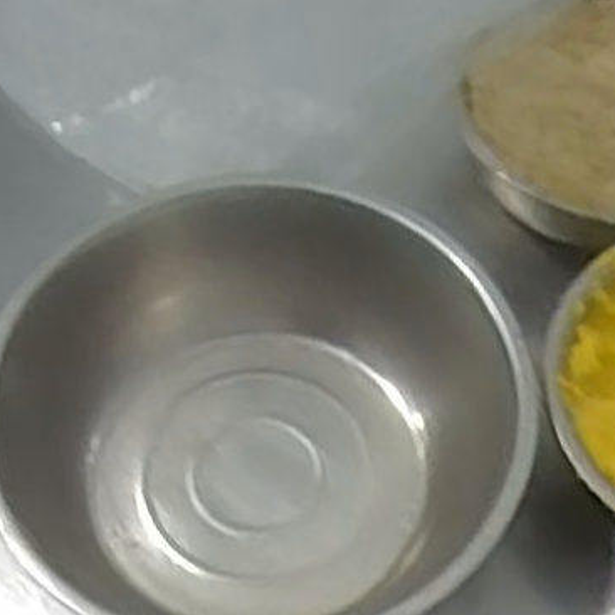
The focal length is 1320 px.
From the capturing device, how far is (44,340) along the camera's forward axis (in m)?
0.69

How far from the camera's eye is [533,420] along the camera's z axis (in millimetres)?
640

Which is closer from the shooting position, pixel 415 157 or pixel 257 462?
pixel 257 462

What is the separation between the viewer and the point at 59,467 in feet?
2.27

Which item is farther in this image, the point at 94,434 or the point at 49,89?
the point at 49,89

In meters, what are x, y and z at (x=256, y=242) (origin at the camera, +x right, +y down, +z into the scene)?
(-0.028, -0.035, 0.730)

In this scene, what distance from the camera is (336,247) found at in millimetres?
736

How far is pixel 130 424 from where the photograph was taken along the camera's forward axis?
71.7 cm

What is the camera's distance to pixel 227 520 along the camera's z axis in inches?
27.89

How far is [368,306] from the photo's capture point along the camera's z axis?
2.431 ft

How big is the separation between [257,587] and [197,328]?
15.0 centimetres

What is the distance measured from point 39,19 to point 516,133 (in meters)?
0.33

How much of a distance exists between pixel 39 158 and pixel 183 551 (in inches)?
11.24

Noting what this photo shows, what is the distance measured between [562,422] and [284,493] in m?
0.15

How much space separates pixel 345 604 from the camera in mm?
673

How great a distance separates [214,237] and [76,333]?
0.09 metres

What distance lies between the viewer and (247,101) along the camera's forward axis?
829mm

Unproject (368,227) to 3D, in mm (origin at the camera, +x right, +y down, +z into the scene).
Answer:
(33, -43, 723)

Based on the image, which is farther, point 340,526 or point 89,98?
point 89,98

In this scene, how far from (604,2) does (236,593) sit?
0.47 meters

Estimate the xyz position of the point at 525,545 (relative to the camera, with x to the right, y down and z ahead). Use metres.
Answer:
(0.121, 0.132, 0.731)
